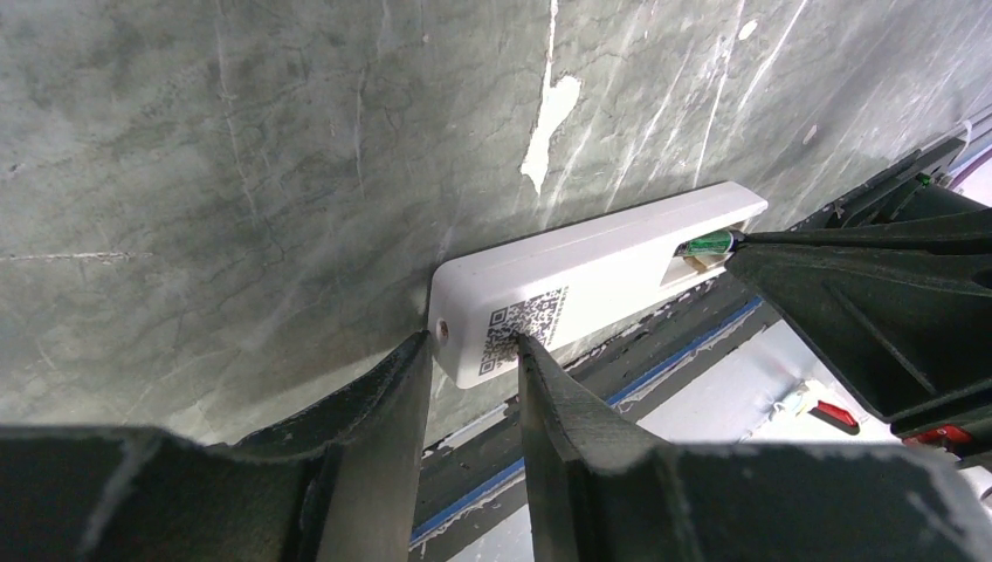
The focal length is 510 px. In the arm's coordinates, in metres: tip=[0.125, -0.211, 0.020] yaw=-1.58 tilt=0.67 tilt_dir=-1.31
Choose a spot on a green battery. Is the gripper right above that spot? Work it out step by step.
Green battery: pixel (717, 242)
Spot straight below the gripper: (474, 343)
Offset right in the picture ≈ 0.106 m
Offset up in the picture ≈ -0.002 m
Picture right, in the arm's axes = (cos(yaw), sin(yaw)) = (cos(-1.58), sin(-1.58)) = (-0.009, -1.000)
Picture up, in the arm's axes = (-sin(yaw), cos(yaw)) = (1.000, -0.009)
Move = offset right · picture right + offset up · picture up = 0.106 · (-0.009, -1.000) + (-0.002) · (1.000, -0.009) = (-0.003, -0.106) m
Target = tip + move = (0.125, -0.211) + (-0.003, -0.106) = (0.122, -0.317) m
Length of the move = √((-0.003)² + (-0.106)²) = 0.106 m
Lined up (within 0.02 m)? 0.106 ≥ 0.02, so no
